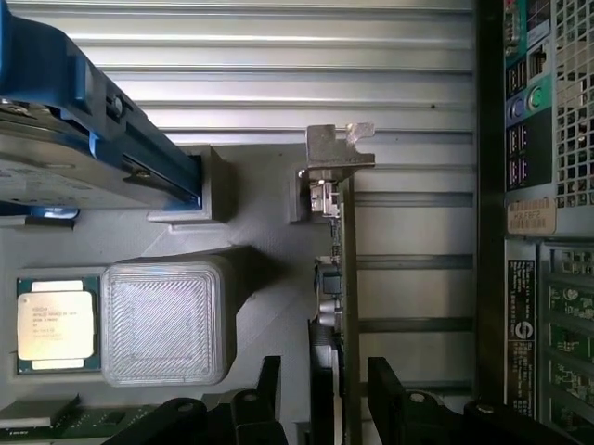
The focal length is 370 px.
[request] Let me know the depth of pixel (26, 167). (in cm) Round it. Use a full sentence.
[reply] From where the picture was taken, pixel (26, 167) is about 11 cm away.
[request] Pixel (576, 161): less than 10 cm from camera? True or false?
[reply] false
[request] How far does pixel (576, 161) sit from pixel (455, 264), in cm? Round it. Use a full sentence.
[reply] Pixel (455, 264) and pixel (576, 161) sit about 9 cm from each other.
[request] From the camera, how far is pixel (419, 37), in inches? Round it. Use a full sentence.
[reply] Along the camera's viewing axis, pixel (419, 37) is 9 in out.
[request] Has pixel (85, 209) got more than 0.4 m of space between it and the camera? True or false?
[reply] false
